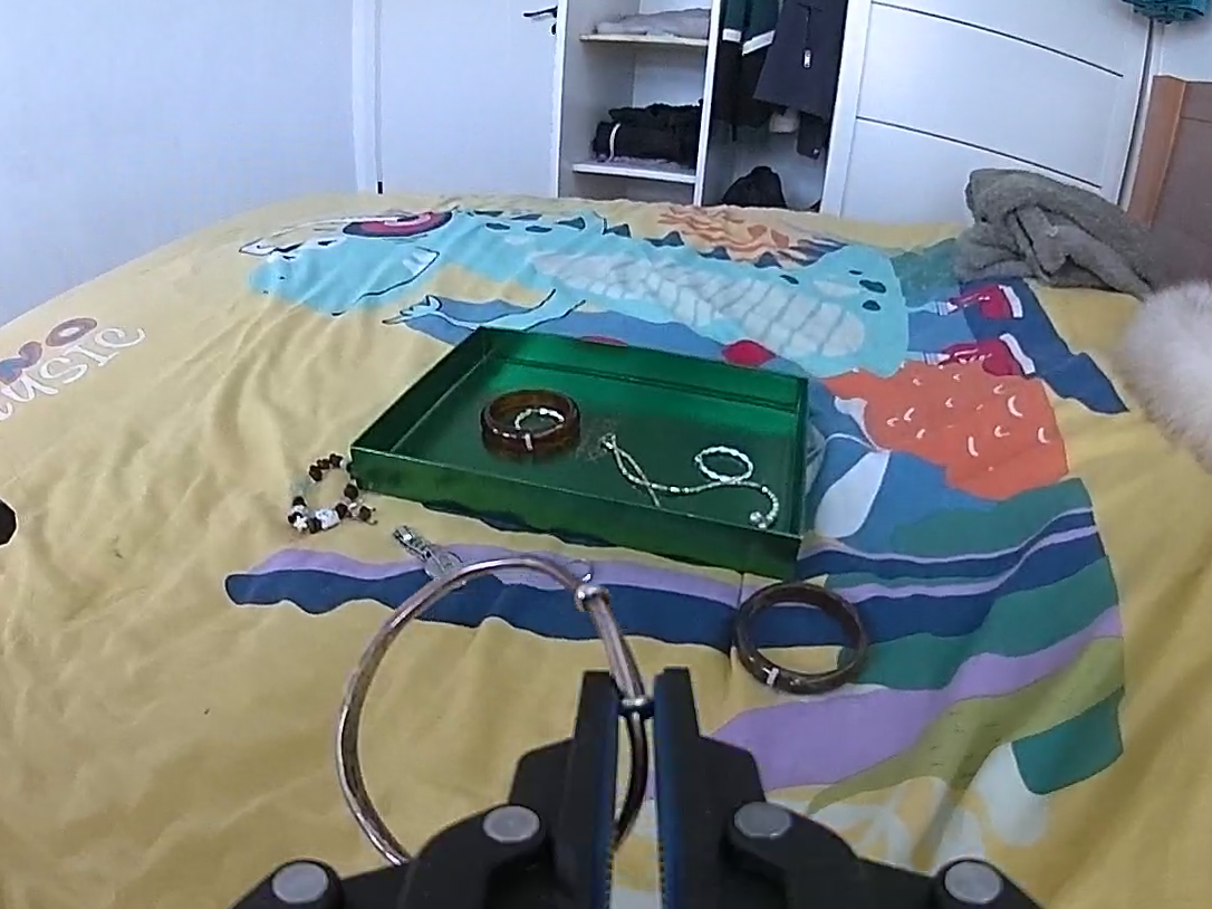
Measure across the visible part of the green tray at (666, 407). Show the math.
Actual span ≈ 31.3 cm
Opposite edges: (396, 401), (804, 481)
Span in the image = √((804 − 396)² + (481 − 401)²) = 416 px
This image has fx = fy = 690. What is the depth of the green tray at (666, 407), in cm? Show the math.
Distance = focal length × actual span / span in the image = 690 × 31.3 / 416 = 51.9 cm
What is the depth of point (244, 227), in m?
1.097
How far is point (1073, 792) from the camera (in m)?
0.233
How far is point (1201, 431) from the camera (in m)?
0.358
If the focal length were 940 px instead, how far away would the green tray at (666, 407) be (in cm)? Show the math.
Distance = focal length × actual span / span in the image = 940 × 31.3 / 416 = 70.7 cm
